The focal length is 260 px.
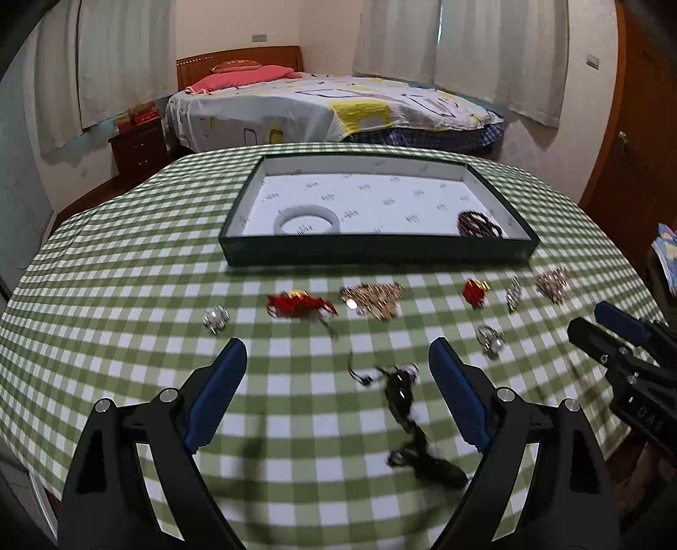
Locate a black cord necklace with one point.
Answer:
(406,406)

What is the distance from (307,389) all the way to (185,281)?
0.153 meters

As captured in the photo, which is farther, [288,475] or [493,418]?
[288,475]

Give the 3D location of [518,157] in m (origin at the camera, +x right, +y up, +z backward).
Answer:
(1.207, 0.779, -1.320)

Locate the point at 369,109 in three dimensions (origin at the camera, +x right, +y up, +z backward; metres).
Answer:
(0.082, 0.435, -0.595)

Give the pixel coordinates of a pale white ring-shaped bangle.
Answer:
[307,220]

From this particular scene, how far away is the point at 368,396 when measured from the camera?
0.499 ft

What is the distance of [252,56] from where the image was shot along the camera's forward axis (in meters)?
1.795

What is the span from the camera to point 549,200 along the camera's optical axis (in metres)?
0.399

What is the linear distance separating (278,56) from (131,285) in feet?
9.525

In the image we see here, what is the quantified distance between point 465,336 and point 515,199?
33.5 centimetres

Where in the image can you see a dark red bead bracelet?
(480, 224)

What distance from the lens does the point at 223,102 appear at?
0.882m

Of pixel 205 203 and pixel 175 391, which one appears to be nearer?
pixel 175 391

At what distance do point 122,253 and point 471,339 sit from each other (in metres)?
0.387

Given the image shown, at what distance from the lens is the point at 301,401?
0.485 feet

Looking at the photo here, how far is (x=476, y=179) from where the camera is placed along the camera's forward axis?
0.347 metres

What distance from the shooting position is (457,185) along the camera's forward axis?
37.7 cm

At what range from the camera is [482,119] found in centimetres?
110.1

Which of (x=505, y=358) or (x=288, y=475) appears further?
(x=505, y=358)
